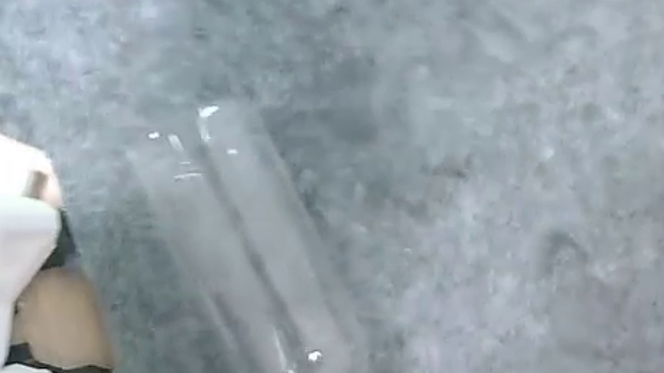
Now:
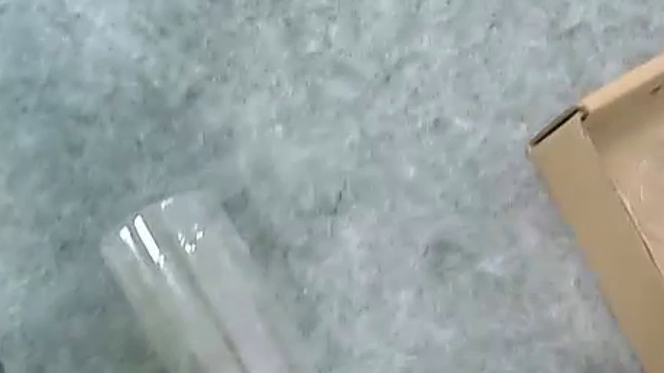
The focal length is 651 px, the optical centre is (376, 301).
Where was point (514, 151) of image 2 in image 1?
[656, 158]
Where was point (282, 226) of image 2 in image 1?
[401, 175]
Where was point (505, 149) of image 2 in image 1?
[648, 155]
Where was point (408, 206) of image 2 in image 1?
[535, 188]
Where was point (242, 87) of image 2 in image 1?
[395, 15]
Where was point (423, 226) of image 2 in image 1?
[544, 213]
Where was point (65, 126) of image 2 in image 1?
[198, 7]
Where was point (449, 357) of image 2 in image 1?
[534, 354]
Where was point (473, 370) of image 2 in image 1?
out of view
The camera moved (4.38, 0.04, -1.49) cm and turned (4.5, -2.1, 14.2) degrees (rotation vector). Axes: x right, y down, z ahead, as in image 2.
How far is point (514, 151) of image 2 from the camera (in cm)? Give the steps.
Same point in image 1: (656, 158)
Lens distortion: small
Corrected for the turn = (656, 158) rotated by (-4.5, 2.1, -14.2) degrees = (642, 142)
Parallax in x = 642 - 514 = 128 px
Pixels from centre = 642 - 376 = 266 px
Depth = (focal length * move right - pixels from centre * move ahead) / parallax = (651 * 4.38 - 266 * (-1.49)) / 128 = (2851.38 - (-396.34)) / 128 = 3247.72 / 128 = 25.4 cm
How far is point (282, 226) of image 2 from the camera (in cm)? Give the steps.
Same point in image 1: (401, 175)
Lens distortion: small
Corrected for the turn = (401, 175) rotated by (-4.5, 2.1, -14.2) degrees = (399, 222)
Parallax in x = 399 - 282 = 117 px
Pixels from centre = 399 - 376 = 23 px
Depth = (focal length * move right - pixels from centre * move ahead) / parallax = (651 * 4.38 - 23 * (-1.49)) / 117 = (2851.38 - (-34.27)) / 117 = 2885.65 / 117 = 24.7 cm
